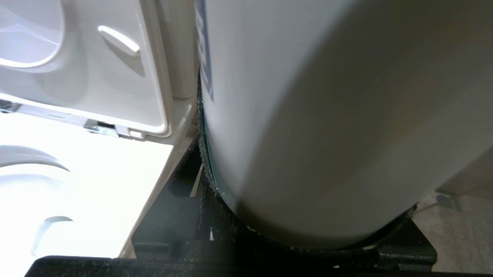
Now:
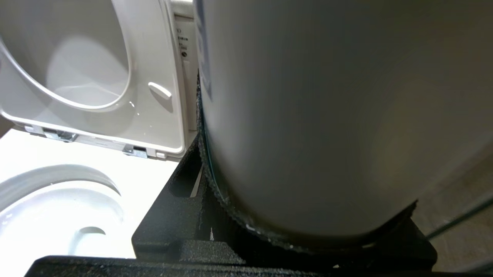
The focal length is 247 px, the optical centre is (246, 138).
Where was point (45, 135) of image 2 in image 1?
out of view
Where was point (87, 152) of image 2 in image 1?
[35, 127]
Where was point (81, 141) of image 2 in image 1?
[26, 111]
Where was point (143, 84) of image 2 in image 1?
[90, 26]
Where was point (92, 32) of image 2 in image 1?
out of view
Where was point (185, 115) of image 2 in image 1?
[164, 80]
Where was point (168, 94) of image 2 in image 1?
[134, 48]
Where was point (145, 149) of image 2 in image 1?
[113, 126]
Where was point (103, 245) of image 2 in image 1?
[74, 240]
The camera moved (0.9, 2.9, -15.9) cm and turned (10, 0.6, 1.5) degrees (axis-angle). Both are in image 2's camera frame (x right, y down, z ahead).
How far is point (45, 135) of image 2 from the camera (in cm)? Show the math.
In image 1: out of view, so can't triangulate
Depth: about 56.2 cm
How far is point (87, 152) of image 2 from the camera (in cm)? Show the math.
In image 1: (35, 127)
Lens distortion: small
Corrected for the turn = (35, 127) rotated by (-10, -0.6, -1.5) degrees = (29, 176)
Parallax in x = 29 - 87 = -58 px
Pixels from centre = 29 - 246 = -217 px
Depth = (focal length * move right - pixels from centre * move ahead) / parallax = (247 * 0.9 - (-217) * (-15.9)) / (-58) = (222.3 - 3450.3) / (-58) = -3228 / (-58) = 55.7 cm
